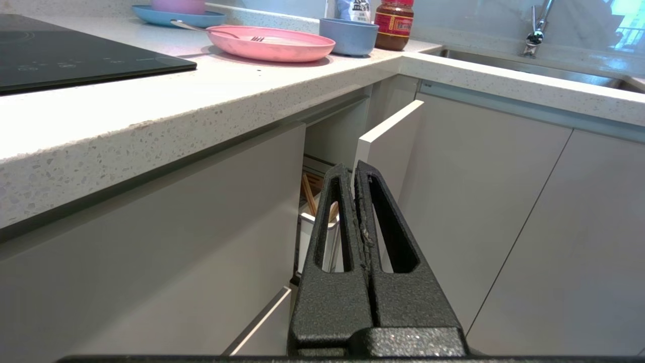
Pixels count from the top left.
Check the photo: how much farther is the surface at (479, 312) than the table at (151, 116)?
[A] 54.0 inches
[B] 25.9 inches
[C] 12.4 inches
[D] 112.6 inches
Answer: B
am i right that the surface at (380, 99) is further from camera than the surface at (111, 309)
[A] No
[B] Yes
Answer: B
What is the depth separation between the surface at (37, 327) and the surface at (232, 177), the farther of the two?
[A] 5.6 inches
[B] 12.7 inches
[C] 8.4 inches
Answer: A
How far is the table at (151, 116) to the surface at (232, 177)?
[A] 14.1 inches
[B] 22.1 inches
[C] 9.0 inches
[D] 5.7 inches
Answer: D
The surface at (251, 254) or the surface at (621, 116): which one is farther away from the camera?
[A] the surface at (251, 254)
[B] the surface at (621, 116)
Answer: B
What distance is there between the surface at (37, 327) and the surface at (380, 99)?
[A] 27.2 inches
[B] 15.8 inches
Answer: A
